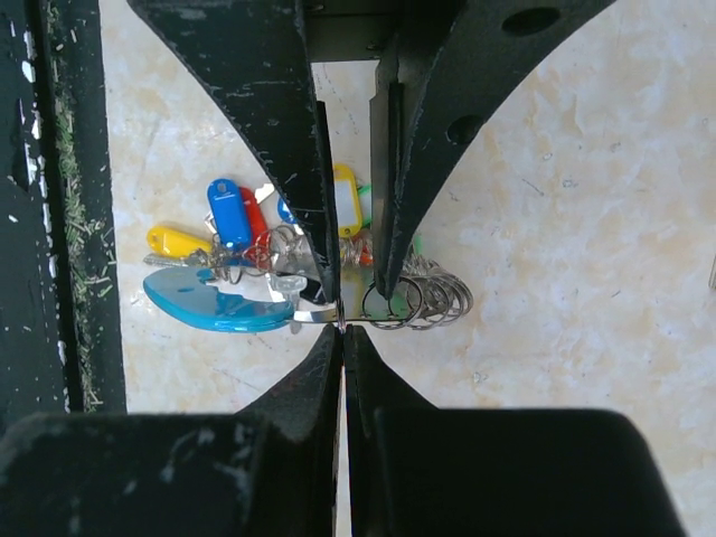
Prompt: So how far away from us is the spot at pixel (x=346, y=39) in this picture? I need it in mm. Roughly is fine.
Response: About 113 mm.

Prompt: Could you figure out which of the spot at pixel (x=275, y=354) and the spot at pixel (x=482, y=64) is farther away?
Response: The spot at pixel (x=275, y=354) is the farther one.

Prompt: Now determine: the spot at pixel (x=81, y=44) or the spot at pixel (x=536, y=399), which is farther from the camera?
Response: It would be the spot at pixel (x=536, y=399).

